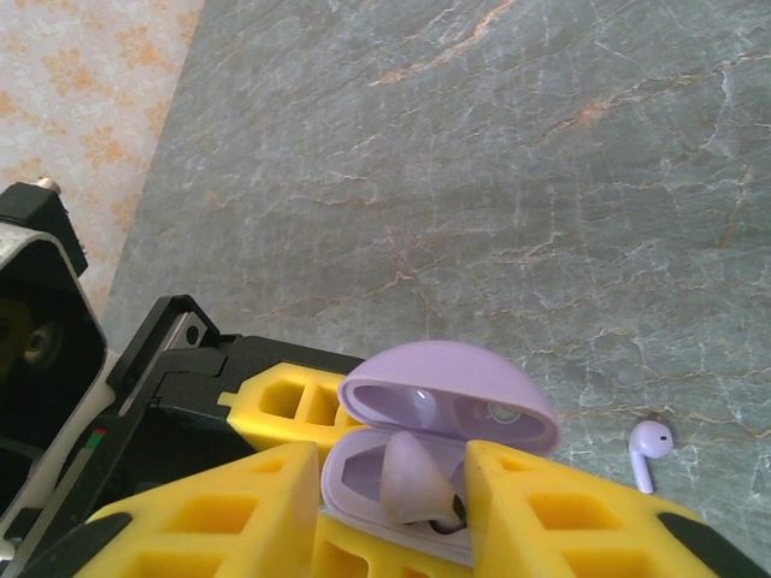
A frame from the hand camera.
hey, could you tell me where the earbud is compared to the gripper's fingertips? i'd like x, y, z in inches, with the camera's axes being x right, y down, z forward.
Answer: 0.2, 0.1, -0.1
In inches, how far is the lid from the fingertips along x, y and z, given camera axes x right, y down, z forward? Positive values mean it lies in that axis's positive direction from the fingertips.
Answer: 0.4, -0.5, 0.0
